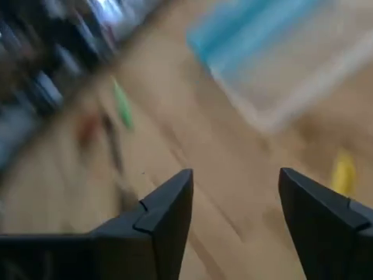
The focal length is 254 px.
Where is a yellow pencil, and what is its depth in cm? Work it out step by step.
Location: (343, 173)
Endpoints: (332, 171), (355, 174)
Size in pixels = √((355 - 332)² + (174 - 171)²) = 23 px
True size ≈ 1.8 cm
Depth = focal length · true size / size in pixels = 254 · 1.8 / 23 = 19.9 cm
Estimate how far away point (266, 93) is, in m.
0.30
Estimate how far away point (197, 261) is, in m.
0.24
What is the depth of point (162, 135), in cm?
35.8
